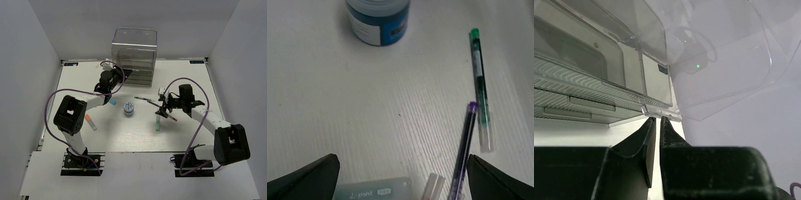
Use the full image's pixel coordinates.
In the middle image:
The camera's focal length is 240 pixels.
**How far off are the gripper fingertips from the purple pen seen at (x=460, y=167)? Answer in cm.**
11.4 cm

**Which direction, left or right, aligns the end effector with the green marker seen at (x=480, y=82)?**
Right

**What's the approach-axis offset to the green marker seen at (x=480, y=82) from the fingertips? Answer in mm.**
130 mm

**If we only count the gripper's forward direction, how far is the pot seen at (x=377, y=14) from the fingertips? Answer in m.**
0.136 m

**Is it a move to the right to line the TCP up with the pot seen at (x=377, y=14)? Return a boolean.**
False

